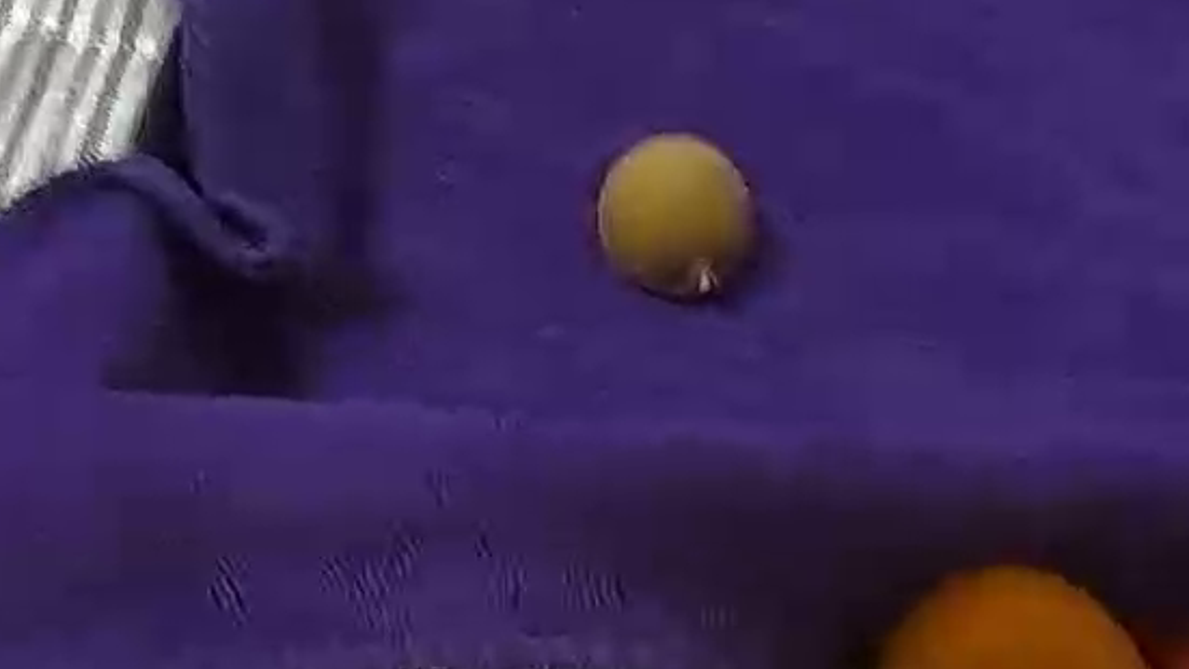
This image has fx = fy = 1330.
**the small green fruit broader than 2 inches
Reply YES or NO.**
NO

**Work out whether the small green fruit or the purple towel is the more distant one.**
The farther one is the purple towel.

